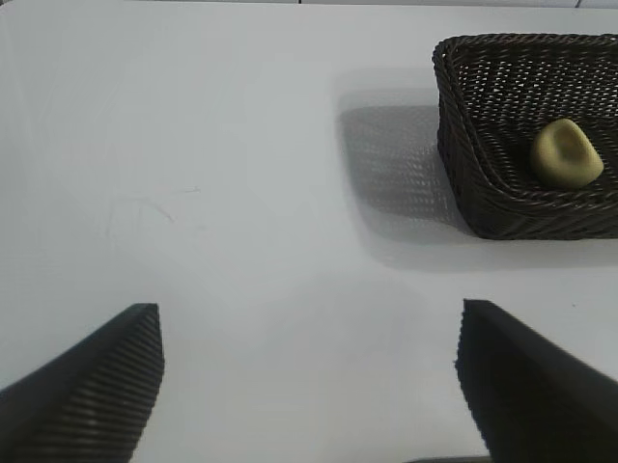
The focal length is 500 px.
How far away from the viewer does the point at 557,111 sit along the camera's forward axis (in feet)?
1.696

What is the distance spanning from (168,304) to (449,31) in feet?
1.607

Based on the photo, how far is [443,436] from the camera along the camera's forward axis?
331mm

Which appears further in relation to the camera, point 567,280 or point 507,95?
point 507,95

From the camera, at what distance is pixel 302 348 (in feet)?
1.194

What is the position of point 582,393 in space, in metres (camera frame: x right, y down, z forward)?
(0.043, 0.028, 0.080)

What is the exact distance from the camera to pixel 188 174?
0.464m

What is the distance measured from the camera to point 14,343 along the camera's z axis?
352 mm

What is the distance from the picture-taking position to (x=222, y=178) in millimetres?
463

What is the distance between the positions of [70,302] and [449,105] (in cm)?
33.6

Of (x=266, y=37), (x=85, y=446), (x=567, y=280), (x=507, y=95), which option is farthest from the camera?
(x=266, y=37)

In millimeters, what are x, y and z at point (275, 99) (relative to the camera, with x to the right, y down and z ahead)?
(-42, -129, 538)

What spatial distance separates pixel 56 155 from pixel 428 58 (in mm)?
422

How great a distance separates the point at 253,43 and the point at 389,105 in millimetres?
184

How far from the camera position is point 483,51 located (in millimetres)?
463

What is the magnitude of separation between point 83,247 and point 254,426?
202 mm

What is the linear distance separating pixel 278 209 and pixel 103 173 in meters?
0.164

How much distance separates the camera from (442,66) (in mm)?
436

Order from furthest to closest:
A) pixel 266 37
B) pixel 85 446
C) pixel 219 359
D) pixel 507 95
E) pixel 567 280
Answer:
pixel 266 37, pixel 507 95, pixel 567 280, pixel 219 359, pixel 85 446

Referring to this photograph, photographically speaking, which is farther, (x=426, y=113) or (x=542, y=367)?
(x=426, y=113)

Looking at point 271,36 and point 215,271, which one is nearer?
point 215,271

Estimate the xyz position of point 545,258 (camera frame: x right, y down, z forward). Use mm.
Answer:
(196, 34, 427)

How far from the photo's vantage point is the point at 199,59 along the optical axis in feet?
1.880
